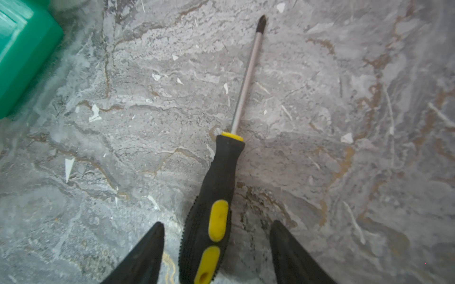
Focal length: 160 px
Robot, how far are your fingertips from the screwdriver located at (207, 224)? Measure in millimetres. 15 millimetres
